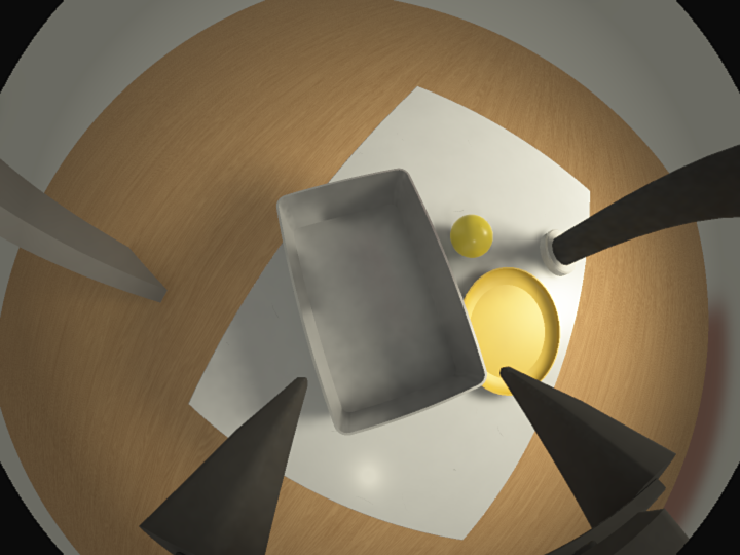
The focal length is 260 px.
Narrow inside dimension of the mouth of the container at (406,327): 17.2 centimeters
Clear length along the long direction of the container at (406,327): 28.5 centimeters
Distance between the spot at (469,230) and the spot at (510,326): 16.8 centimeters
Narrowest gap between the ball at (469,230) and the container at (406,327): 4.9 centimeters
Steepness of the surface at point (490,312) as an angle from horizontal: 0°
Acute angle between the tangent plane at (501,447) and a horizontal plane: 0°
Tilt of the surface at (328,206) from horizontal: 90°
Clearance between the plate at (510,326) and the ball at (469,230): 2.7 centimeters
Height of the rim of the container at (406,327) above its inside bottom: 9.0 centimeters
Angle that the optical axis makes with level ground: 74°
